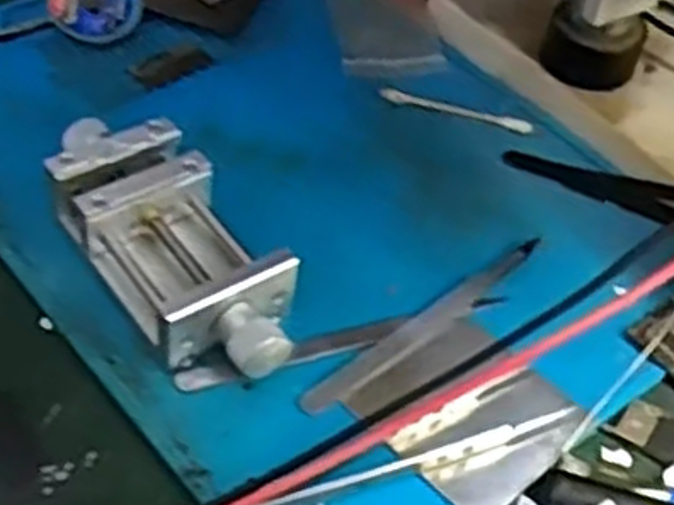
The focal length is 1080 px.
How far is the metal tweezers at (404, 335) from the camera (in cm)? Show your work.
Opposite edges: (300, 407), (540, 242)
True span across the view: about 11.3 cm
Span in pixels = sqrt((540 - 300)^2 + (407 - 242)^2) = 291 px
Depth = focal length * true span / span in pixels = 1080 * 11.3 / 291 = 41.9 cm
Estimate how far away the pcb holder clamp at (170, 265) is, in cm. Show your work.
Opposite edges: (80, 119), (270, 373)
True span across the view: about 12.4 cm
Span in pixels = sqrt((270 - 80)^2 + (373 - 119)^2) = 317 px
Depth = focal length * true span / span in pixels = 1080 * 12.4 / 317 = 42.2 cm
